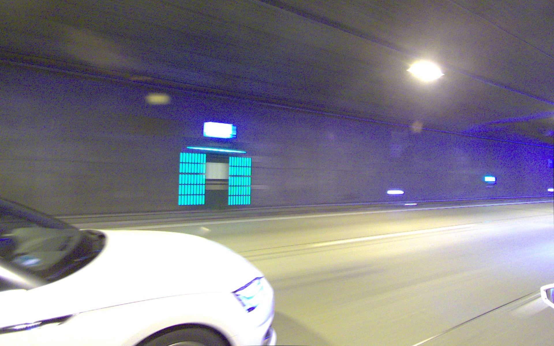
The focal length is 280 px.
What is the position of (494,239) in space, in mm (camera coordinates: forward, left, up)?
(6866, -5205, -1490)

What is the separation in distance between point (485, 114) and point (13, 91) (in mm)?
20659

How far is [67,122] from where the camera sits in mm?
8330

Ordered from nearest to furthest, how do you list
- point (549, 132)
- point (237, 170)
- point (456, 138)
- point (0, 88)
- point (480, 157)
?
point (0, 88)
point (237, 170)
point (456, 138)
point (480, 157)
point (549, 132)

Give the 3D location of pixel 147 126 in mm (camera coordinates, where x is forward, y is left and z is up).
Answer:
(9408, 4351, 1539)

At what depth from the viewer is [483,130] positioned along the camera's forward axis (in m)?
20.3

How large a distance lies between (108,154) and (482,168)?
22.7 meters

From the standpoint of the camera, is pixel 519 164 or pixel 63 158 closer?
pixel 63 158

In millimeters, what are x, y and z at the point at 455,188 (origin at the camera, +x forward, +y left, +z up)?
(18422, -11421, -827)

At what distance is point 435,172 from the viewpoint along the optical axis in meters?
17.5

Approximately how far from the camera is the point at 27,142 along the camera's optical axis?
7.82m

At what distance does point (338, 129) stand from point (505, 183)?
54.5 feet

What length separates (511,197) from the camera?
1965 cm

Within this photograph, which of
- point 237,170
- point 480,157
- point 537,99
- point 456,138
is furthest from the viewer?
point 480,157

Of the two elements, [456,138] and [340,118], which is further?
[456,138]

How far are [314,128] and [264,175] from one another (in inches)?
129

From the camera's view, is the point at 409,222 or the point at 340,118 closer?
the point at 409,222

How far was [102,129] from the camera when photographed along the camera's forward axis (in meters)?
8.77

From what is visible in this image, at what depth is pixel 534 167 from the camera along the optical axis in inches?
946

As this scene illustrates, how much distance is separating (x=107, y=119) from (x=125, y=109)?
0.59 m

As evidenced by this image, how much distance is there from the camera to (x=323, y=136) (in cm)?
1319

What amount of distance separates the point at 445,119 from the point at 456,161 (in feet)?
11.2

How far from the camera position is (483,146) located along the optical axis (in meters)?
20.2
